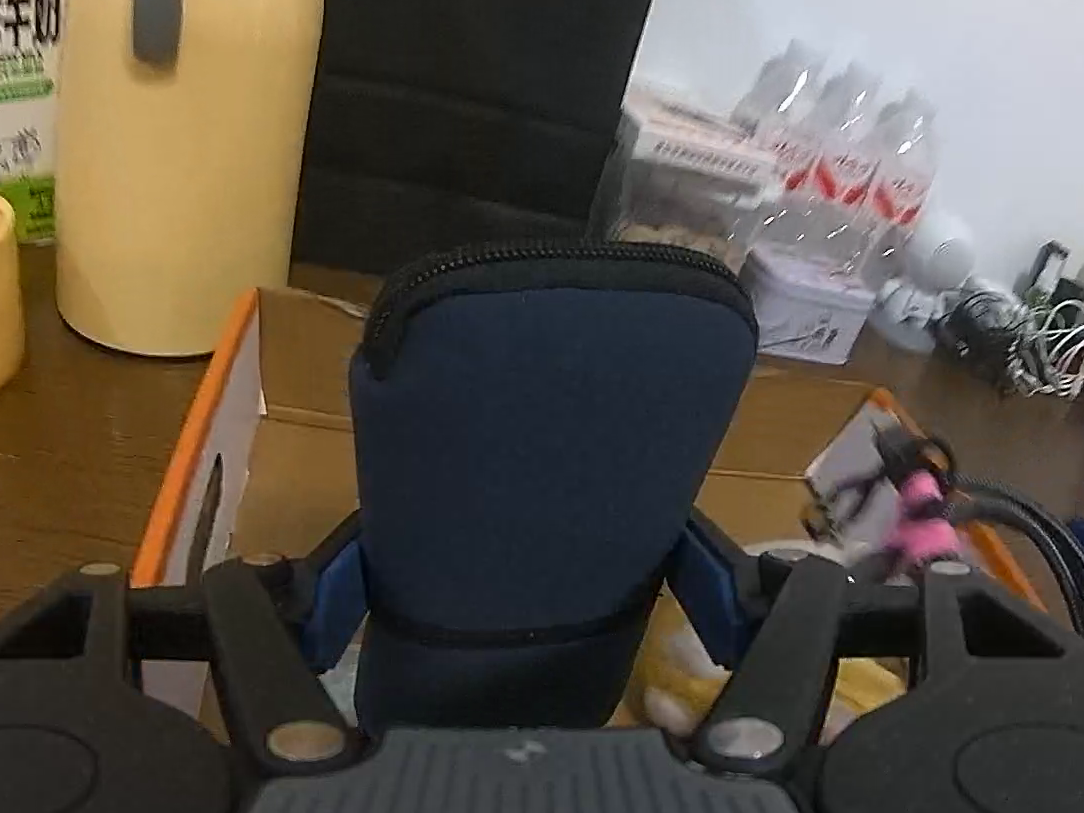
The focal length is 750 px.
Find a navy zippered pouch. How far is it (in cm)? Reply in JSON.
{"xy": [543, 452], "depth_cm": 11.1}
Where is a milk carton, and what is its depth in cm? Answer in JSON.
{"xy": [10, 49], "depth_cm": 33.7}
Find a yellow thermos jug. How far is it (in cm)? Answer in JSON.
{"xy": [192, 71], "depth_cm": 28.8}
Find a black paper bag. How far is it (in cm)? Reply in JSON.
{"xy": [483, 42], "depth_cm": 43.7}
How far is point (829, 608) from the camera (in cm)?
8.5
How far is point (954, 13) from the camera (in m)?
0.550
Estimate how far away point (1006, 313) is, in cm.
62.2
